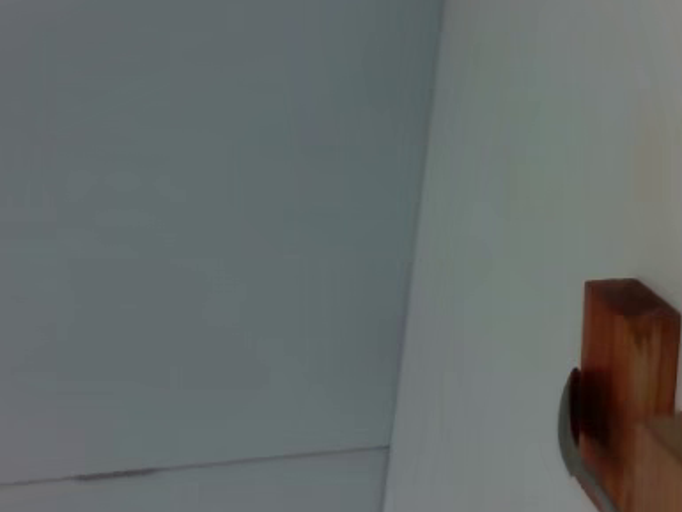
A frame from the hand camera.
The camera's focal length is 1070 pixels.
the depth at the surface at (583, 39)? In centimetres, please. -> 34.0
Tell me the distance from the camera to the surface at (661, 456). In centimetres, please. -> 22.9
Where along the depth axis is the surface at (62, 388), counting from the camera? In centimetres, please. -> 65.3
Would you say the surface at (596, 142) sits under 20 centimeters away from the camera? -> nope
Distance of the surface at (170, 466) from the lens? In centimetres, please. -> 71.4
Which object has the greater depth, the surface at (431, 351) or the surface at (364, 420)? -> surface at (364, 420)
